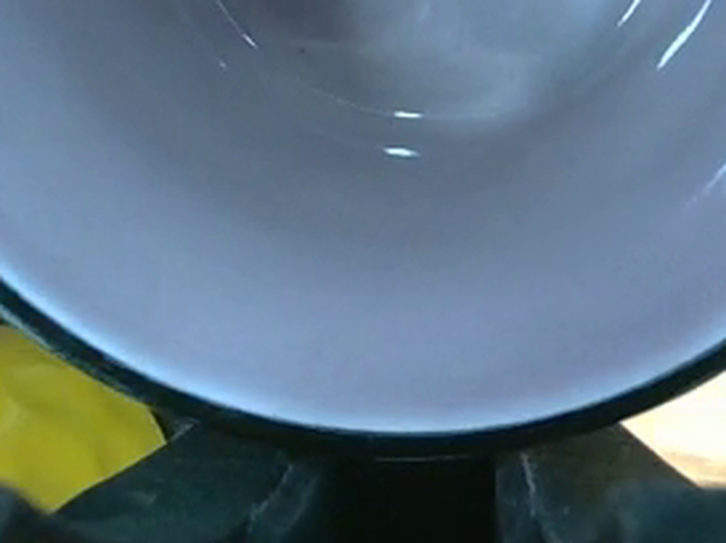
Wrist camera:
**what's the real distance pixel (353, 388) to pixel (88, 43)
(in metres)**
The segment joining pixel (353, 388) and pixel (88, 43) has a length of 0.042 m.

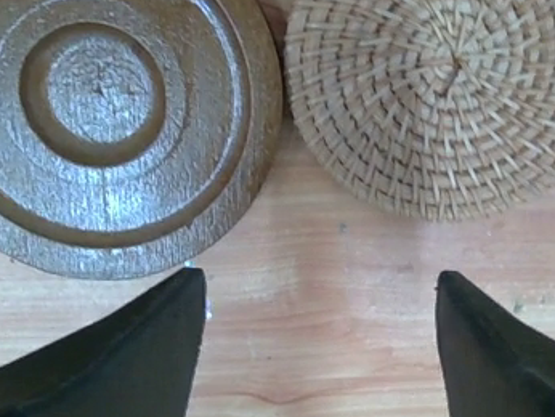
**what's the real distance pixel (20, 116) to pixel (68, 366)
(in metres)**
The segment joining pixel (20, 116) and pixel (68, 366) has a length of 0.116 m.

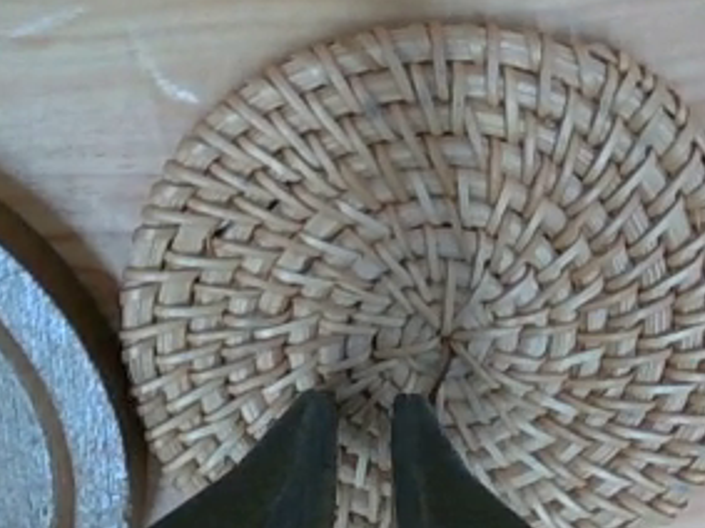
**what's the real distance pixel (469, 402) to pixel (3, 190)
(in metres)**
The segment joining pixel (469, 402) and pixel (3, 190) has a length of 0.079 m.

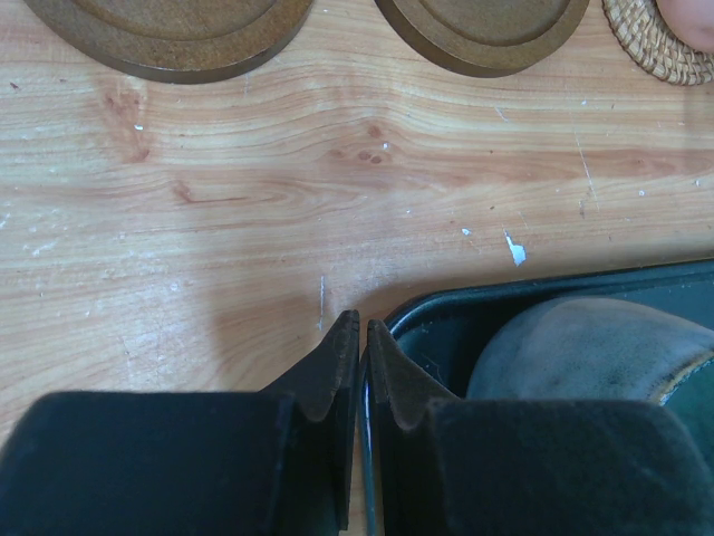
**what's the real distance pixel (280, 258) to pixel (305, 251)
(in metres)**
The segment joining pixel (280, 258) and pixel (305, 251) has a length of 0.010 m.

